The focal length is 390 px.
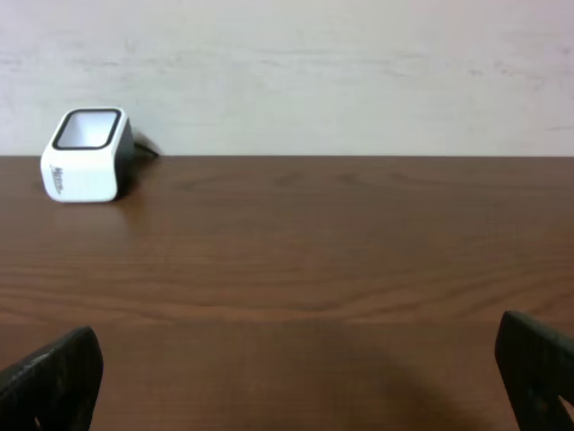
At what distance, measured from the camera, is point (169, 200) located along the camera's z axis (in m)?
0.479

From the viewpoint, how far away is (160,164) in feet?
1.868

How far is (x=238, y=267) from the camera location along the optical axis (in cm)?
37.0

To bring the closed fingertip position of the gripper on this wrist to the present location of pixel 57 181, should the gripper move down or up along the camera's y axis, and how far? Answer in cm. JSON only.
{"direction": "up", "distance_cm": 7.4}

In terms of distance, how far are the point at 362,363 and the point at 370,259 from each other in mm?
123

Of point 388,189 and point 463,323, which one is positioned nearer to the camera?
point 463,323

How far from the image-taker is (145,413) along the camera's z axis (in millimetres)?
247

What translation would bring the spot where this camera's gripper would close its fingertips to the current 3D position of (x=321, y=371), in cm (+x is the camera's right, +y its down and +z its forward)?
(2.4, 7.6, 17.8)

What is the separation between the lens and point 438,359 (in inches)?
11.07

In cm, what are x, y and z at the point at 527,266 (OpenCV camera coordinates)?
(23.3, 4.9, 37.1)

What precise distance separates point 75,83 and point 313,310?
0.465 meters

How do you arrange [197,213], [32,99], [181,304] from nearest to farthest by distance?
[181,304]
[197,213]
[32,99]

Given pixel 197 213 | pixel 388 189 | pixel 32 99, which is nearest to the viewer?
pixel 197 213

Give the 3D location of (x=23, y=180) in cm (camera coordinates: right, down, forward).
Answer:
(-35.9, -4.8, 52.7)

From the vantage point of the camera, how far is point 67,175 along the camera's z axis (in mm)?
452

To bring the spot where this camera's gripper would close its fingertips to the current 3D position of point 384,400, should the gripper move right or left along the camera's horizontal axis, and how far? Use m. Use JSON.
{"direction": "right", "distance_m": 0.064}

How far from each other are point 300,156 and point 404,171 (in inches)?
6.13

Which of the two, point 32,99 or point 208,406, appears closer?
point 208,406

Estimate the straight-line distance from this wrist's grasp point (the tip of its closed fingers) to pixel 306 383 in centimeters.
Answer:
18.8

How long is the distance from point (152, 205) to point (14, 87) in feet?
0.934

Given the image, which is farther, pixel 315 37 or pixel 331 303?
pixel 315 37

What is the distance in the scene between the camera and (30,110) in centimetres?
55.9

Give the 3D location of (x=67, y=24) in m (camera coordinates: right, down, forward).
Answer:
(-0.285, -0.248, 0.500)

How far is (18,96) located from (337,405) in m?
0.587

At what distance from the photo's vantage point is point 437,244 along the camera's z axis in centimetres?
40.1

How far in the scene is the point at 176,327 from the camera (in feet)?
1.010

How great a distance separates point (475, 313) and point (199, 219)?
0.294 metres
